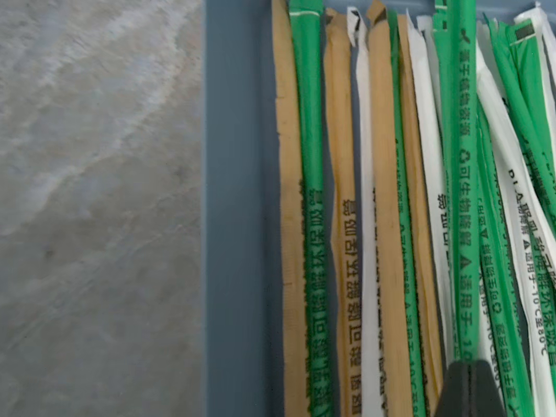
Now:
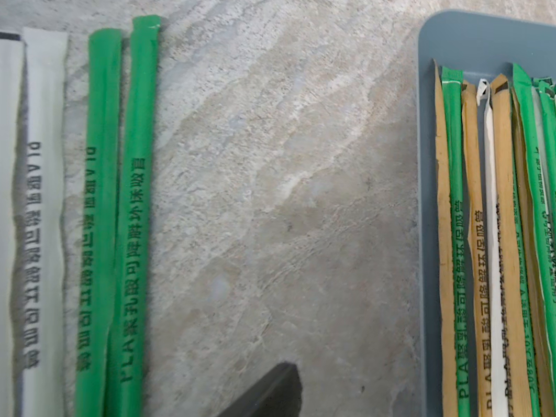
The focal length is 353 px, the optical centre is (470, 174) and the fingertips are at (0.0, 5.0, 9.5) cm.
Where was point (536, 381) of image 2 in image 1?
out of view
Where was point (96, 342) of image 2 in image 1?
out of view
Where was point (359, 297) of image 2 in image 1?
[171, 339]
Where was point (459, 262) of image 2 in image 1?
[316, 276]
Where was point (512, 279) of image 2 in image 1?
[393, 290]
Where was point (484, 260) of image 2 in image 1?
[355, 268]
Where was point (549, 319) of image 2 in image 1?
[447, 334]
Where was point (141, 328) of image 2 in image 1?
out of view
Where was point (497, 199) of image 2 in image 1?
[374, 181]
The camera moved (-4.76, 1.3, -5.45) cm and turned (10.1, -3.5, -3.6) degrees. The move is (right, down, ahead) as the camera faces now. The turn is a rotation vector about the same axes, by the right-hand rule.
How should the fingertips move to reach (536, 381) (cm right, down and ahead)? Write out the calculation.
Match in image 1: out of view, so can't triangulate
Depth ~ 17.1 cm
Right of the camera ~ 3.2 cm
Down from the camera ~ 9.4 cm
From the fingertips = (right, down, depth) - fingertips = (3.2, 9.4, 17.1) - (0.0, 5.0, 9.5) = (3.2, 4.4, 7.6) cm
Would closing now pinch that exact spot? no
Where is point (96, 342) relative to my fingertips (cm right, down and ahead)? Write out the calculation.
Match in image 1: out of view, so can't triangulate
Depth ~ 13.9 cm
Right of the camera ~ -14.8 cm
Down from the camera ~ 6.2 cm
From the fingertips = (right, down, depth) - fingertips = (-14.8, 6.2, 13.9) - (0.0, 5.0, 9.5) = (-14.8, 1.2, 4.4) cm
Would closing now pinch that exact spot? no
